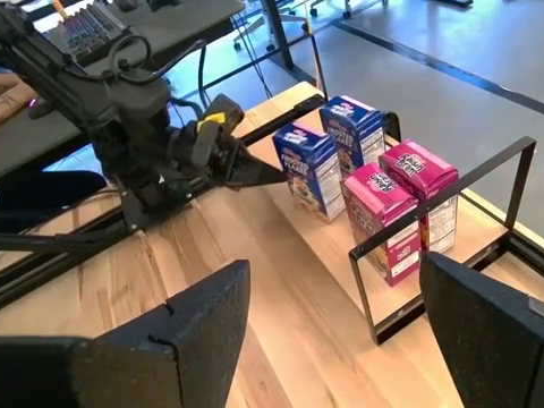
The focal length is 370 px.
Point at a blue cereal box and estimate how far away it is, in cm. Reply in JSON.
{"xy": [305, 145], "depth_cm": 42.1}
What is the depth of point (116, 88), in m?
0.425
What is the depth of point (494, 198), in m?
1.521
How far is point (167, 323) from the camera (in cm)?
6.5
